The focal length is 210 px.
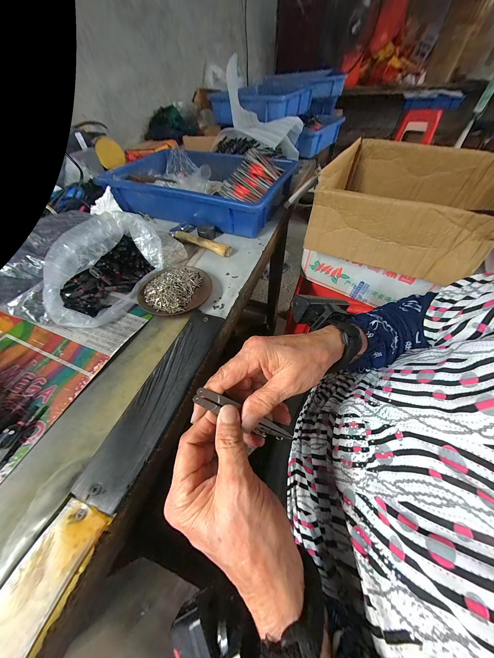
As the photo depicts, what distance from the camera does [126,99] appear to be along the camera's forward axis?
67.2 cm

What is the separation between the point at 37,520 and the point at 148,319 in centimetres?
22.5

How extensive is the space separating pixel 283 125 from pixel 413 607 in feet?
3.057

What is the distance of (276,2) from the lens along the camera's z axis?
1357 mm

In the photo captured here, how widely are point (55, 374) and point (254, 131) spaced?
783mm

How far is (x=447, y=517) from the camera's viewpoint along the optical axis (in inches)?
5.18

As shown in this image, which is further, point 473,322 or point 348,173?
point 348,173

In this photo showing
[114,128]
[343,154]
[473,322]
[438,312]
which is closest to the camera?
[473,322]

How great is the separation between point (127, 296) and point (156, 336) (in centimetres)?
9.5

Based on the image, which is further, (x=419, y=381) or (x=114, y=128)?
(x=114, y=128)

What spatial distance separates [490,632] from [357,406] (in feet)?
0.490

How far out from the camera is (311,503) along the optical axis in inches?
9.42

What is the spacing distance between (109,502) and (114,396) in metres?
0.102

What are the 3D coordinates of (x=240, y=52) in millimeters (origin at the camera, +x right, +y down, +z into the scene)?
(-37, -1513, 1138)

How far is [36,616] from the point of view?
14.3 centimetres

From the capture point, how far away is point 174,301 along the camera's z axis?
1.026ft

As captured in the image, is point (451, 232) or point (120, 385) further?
point (451, 232)

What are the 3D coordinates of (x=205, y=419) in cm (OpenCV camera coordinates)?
(-3.4, 7.4, 17.1)

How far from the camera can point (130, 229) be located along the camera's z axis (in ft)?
1.160

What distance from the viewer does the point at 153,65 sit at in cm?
70.9

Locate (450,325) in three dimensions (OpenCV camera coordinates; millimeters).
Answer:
(207, -3, 211)

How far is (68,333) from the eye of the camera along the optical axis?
0.303 m

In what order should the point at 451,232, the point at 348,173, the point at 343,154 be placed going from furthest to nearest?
1. the point at 348,173
2. the point at 343,154
3. the point at 451,232
